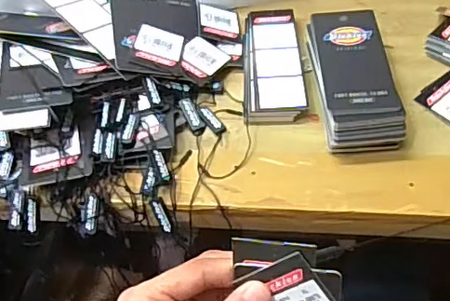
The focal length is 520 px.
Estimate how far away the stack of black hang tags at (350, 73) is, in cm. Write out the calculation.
Edges: (342, 11), (370, 151)
Physical span ≈ 10.7 cm
Apparent span = √((370 − 342)² + (151 − 11)²) = 143 px
Depth = focal length × physical span / apparent span = 520 × 10.7 / 143 = 38.9 cm
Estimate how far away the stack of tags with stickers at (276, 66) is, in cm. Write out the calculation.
Edges: (275, 10), (276, 123)
Physical span ≈ 9.0 cm
Apparent span = √((276 − 275)² + (123 − 10)²) = 113 px
Depth = focal length × physical span / apparent span = 520 × 9.0 / 113 = 41.4 cm
